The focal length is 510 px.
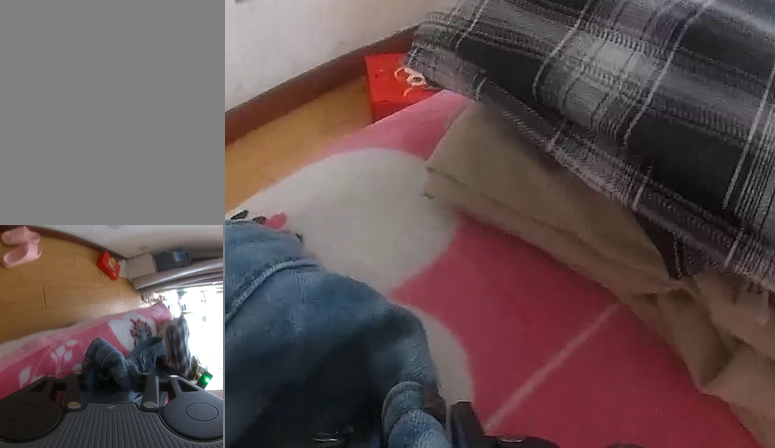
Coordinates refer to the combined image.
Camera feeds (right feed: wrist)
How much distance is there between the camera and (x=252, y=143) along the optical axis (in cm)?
88.9

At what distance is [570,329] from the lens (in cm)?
17.4

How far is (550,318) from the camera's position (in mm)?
176

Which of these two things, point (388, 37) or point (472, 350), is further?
point (388, 37)

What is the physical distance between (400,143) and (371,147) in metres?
0.013

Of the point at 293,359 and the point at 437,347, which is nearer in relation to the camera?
the point at 293,359

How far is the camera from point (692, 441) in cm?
15.2

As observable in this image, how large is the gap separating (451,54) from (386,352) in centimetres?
9.0

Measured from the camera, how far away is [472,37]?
0.485 feet

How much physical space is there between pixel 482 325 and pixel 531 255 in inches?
1.37

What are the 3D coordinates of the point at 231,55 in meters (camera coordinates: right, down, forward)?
(-0.479, -0.329, 0.823)

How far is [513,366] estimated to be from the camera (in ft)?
0.537

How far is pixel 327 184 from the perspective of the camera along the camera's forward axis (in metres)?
0.208

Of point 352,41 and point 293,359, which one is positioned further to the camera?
point 352,41

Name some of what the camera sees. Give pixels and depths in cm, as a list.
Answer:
- jeans [258, 316]: 12.5 cm
- pink blanket [532, 316]: 17.6 cm

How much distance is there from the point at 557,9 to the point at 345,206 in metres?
0.112

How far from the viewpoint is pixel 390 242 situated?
0.188 m

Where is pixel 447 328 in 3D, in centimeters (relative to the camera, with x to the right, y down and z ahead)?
(-1.7, 3.5, 16.9)
